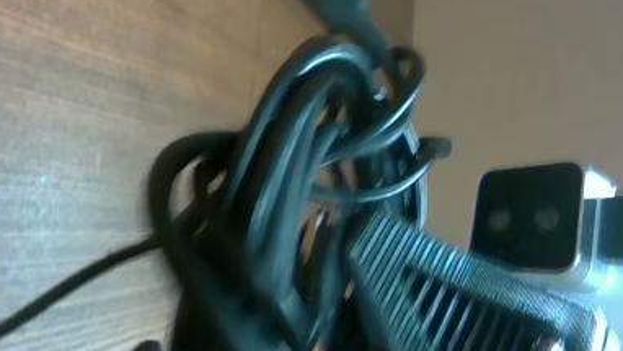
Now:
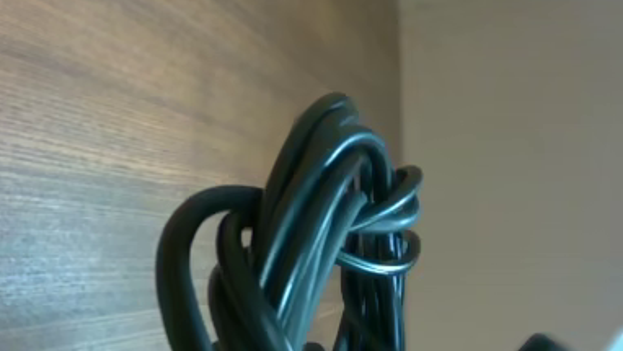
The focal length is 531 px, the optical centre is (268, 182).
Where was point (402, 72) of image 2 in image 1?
[414, 1]
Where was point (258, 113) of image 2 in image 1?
[243, 12]
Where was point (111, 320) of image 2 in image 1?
[35, 238]
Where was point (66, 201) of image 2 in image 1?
out of view
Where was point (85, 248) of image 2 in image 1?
out of view
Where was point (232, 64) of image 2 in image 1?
out of view
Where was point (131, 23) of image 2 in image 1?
out of view
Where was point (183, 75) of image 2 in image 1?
out of view
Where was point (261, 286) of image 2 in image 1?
on the gripper
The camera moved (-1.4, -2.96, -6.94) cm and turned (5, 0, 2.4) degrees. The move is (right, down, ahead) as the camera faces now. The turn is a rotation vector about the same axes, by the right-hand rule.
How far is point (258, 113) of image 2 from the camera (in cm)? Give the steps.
Same point in image 1: (243, 12)
Lens distortion: small
With the camera's turn undone = (243, 12) rotated by (-5, 0, -2.4) degrees = (238, 63)
Parallax in y = 63 - 113 = -50 px
Pixels from centre = 63 - 182 = -119 px
Depth = (focal length · move down - pixels from centre · move ahead) / parallax = (531 · (-2.96) - (-119) · (-6.94)) / (-50) = (-1571.76 - 825.86) / (-50) = -2397.62 / (-50) = 48.0 cm
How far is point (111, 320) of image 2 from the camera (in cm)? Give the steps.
Same point in image 1: (35, 238)
Lens distortion: small
With the camera's turn undone = (35, 238) rotated by (-5, 0, -2.4) degrees = (35, 295)
Parallax in x = 35 - 111 = -76 px
Pixels from centre = 35 - 268 = -233 px
Depth = (focal length · move right - pixels from centre · move ahead) / parallax = (531 · (-1.4) - (-233) · (-6.94)) / (-76) = (-743.4 - 1617.02) / (-76) = -2360.42 / (-76) = 31.1 cm
